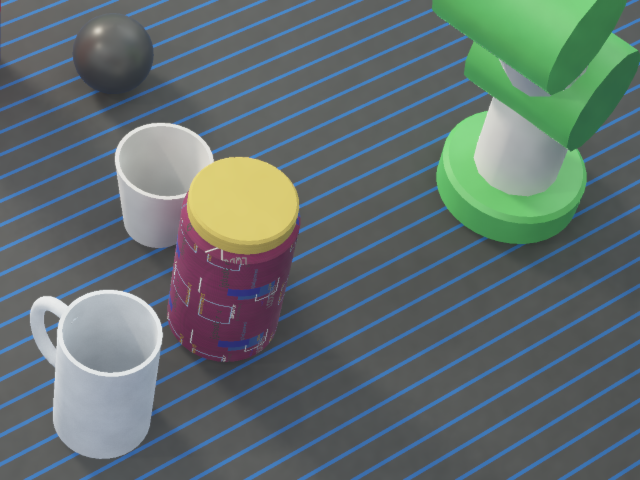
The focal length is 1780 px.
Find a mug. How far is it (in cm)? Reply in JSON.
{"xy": [107, 345], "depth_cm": 128.7}
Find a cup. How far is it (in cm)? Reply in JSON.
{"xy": [160, 173], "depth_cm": 141.2}
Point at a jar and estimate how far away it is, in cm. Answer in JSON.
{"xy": [233, 258], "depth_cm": 124.1}
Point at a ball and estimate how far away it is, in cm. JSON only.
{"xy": [113, 53], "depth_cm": 144.0}
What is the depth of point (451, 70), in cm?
156.6
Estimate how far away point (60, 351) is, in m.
1.208
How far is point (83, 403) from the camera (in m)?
1.227
